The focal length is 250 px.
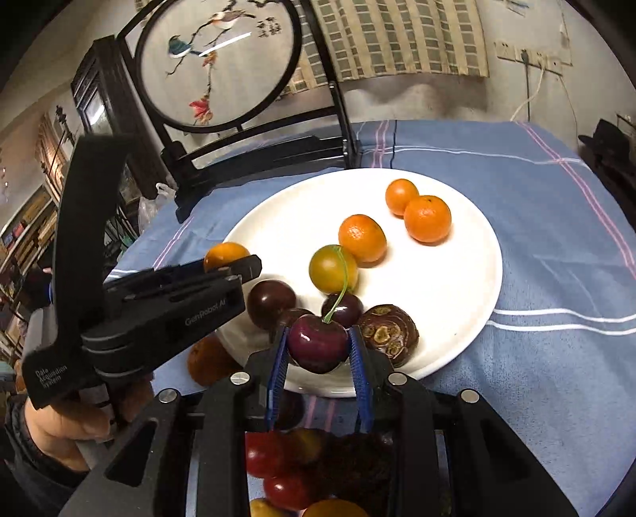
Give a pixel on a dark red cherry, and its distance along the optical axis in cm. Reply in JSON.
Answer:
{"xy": [318, 347], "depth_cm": 10.5}

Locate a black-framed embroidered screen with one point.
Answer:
(222,59)

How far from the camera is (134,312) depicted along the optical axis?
0.075 meters

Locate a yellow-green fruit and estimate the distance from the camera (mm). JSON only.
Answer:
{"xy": [331, 267], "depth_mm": 177}

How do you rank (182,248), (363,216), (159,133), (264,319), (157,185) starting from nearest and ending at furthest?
1. (264,319)
2. (363,216)
3. (182,248)
4. (159,133)
5. (157,185)

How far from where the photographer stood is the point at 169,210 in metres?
0.471

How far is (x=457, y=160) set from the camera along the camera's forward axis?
0.995 feet

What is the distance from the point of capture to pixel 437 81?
2.116 ft

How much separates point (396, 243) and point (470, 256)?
0.232ft

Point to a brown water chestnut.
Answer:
(388, 333)

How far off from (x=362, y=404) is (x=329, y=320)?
51 mm

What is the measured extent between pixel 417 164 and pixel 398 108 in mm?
708

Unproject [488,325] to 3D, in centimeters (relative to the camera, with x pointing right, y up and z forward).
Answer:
(12.3, -4.0, 14.4)

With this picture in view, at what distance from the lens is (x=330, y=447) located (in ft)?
0.376

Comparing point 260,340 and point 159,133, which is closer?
point 260,340

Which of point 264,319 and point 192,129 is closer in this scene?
point 264,319

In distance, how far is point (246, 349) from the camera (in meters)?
0.160

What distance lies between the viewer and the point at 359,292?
7.68 inches

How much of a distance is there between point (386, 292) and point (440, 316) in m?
0.048

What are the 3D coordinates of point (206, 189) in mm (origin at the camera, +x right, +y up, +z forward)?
(-241, 172, 460)

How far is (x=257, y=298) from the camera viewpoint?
0.554 ft
